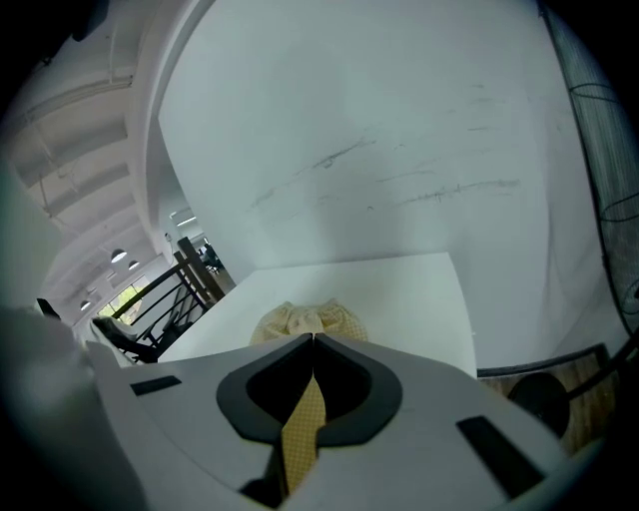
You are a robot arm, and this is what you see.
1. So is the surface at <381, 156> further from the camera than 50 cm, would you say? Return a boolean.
false
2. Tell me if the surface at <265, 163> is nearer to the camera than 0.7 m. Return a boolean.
true
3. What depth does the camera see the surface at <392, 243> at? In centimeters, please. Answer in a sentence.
From the lens, the surface at <392, 243> is about 35.7 cm away.
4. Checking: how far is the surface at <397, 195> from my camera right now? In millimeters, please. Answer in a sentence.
The depth of the surface at <397, 195> is 295 mm.
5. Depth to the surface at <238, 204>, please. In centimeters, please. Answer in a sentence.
In camera coordinates, the surface at <238, 204> has a depth of 56.5 cm.
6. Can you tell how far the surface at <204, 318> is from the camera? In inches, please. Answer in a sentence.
The camera is separated from the surface at <204, 318> by 19.0 in.
